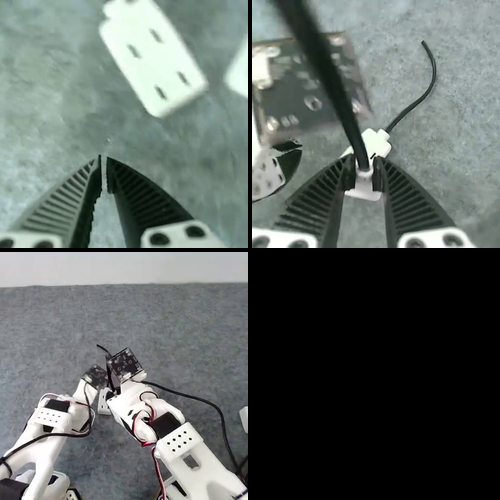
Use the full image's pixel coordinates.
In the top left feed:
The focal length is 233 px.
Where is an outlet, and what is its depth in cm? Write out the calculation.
Position in the image: (152, 57)
Endpoints: (120, 70), (175, 34)
Size in pixels = √((175 − 120)² + (70 − 34)²) = 66 px
Actual size ≈ 2.9 cm
Depth = focal length × actual size ÷ size in pixels = 233 × 2.9 ÷ 66 = 10.2 cm
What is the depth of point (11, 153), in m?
0.136
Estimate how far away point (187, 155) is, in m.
0.128
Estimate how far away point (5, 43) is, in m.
0.128
